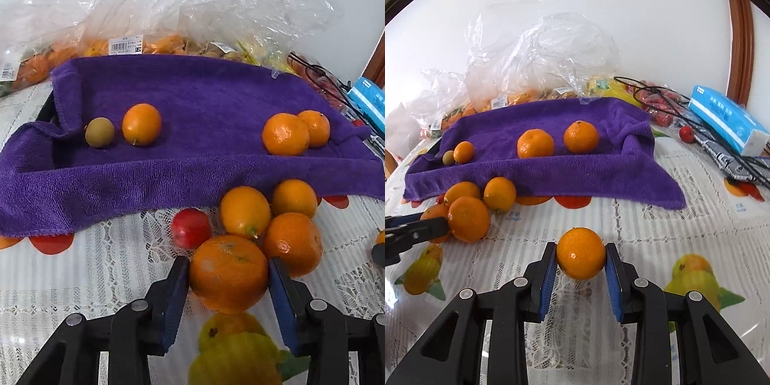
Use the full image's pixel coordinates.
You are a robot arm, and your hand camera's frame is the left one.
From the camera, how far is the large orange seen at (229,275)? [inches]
3.8 inches
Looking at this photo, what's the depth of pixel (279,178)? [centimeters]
15.4 centimeters
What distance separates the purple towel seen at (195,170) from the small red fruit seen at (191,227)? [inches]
1.3 inches
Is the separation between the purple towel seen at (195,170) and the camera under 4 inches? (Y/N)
N
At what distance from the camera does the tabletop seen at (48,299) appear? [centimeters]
10.2 centimeters
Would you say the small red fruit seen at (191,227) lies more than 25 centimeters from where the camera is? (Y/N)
N
